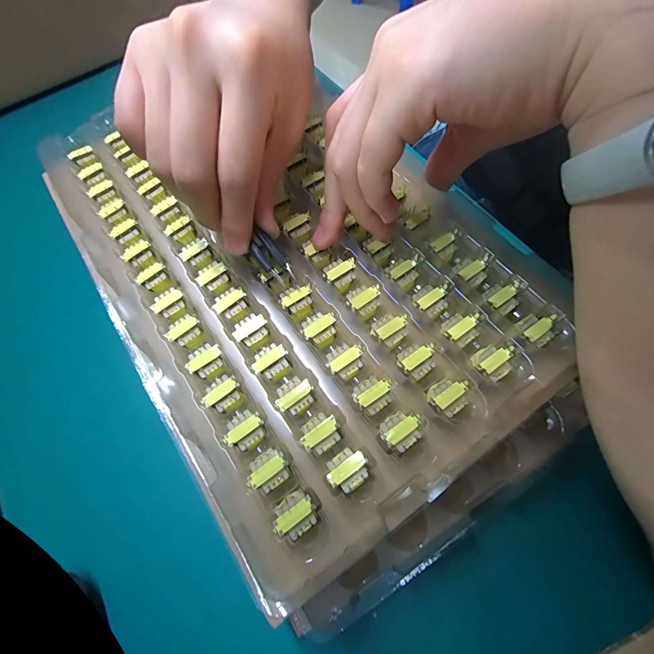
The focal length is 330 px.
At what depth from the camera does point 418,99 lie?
0.396 feet

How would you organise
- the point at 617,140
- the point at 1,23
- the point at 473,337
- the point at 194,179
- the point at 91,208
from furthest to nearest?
the point at 1,23 > the point at 91,208 > the point at 473,337 > the point at 194,179 > the point at 617,140

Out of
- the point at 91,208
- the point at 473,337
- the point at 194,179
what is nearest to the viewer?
the point at 194,179

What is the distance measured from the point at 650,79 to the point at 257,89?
0.417 feet

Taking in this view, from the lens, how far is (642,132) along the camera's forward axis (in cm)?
9.6

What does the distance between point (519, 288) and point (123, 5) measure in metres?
0.49

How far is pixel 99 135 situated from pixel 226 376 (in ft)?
0.75

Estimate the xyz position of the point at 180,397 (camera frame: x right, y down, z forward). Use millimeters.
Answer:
(-84, 40, 187)

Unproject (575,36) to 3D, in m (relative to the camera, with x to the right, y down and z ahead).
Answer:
(0.071, -0.083, 0.102)

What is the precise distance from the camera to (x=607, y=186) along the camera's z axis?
0.355 ft

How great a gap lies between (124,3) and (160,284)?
0.38 metres

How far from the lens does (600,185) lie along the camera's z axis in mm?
110

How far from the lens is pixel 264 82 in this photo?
140 mm

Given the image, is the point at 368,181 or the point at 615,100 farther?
the point at 368,181

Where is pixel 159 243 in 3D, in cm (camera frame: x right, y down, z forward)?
(-10.6, -5.2, 21.1)

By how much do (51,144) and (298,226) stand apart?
0.678 ft

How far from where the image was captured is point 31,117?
38.6 centimetres

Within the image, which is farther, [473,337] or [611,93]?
[473,337]

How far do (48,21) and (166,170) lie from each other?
1.179 feet

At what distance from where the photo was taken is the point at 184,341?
0.617ft

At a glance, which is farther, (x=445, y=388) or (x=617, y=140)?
(x=445, y=388)

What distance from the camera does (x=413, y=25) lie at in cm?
12.0

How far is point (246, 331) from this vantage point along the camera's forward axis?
186 mm
